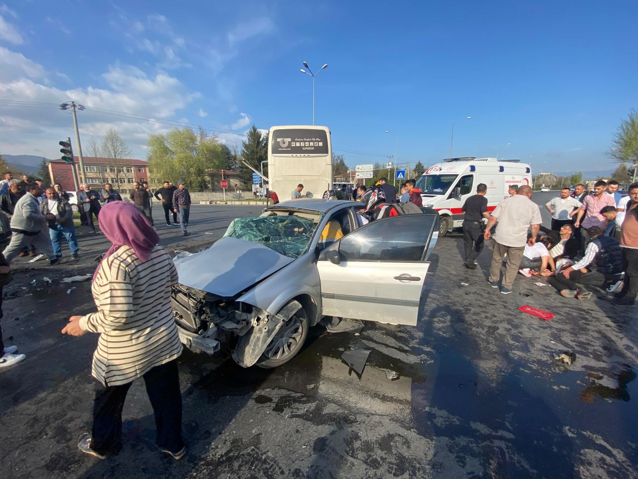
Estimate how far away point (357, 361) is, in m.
2.98
